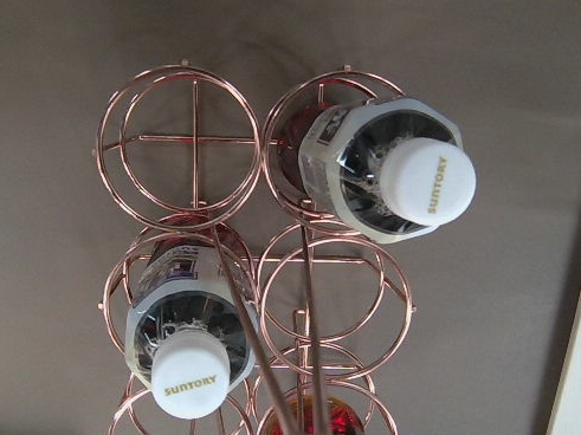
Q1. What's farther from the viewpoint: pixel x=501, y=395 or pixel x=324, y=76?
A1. Pixel x=501, y=395.

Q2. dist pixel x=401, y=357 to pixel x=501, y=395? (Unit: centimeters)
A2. 9.0 centimeters.

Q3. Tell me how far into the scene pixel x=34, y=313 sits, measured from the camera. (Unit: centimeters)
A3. 41.6 centimeters.

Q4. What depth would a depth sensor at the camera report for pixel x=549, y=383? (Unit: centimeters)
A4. 45.5 centimeters.

